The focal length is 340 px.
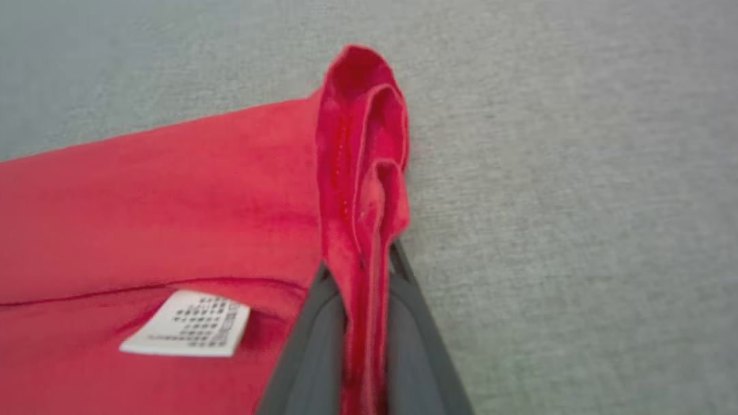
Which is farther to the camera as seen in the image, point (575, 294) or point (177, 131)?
point (177, 131)

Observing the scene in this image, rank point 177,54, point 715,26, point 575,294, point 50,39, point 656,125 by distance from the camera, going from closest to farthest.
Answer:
1. point 575,294
2. point 656,125
3. point 715,26
4. point 177,54
5. point 50,39

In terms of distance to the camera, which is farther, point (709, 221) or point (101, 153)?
point (101, 153)

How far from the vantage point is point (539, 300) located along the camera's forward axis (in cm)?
9.8

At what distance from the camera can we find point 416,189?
12.0 cm

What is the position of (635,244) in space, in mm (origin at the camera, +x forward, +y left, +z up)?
(101, -83, -12)

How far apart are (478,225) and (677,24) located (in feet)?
0.468

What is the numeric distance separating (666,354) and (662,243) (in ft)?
0.111

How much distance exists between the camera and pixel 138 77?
0.182 metres

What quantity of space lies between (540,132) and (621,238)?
1.84 inches

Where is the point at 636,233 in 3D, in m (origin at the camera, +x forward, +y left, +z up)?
(0.103, -0.084, -0.008)

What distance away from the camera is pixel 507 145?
0.409 ft

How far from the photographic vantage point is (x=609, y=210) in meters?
0.107

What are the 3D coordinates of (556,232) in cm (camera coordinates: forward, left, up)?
(10.6, -6.0, -0.8)

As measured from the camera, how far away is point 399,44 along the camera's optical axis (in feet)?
0.530

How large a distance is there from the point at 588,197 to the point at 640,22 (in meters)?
0.105

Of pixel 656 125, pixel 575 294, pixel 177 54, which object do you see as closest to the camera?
pixel 575 294

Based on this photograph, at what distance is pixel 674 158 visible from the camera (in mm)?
113

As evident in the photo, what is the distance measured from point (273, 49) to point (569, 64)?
14.1cm

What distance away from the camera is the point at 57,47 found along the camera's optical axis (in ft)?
0.746

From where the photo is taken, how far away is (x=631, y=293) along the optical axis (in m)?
0.095

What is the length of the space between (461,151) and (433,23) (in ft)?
0.273

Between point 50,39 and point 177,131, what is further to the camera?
point 50,39
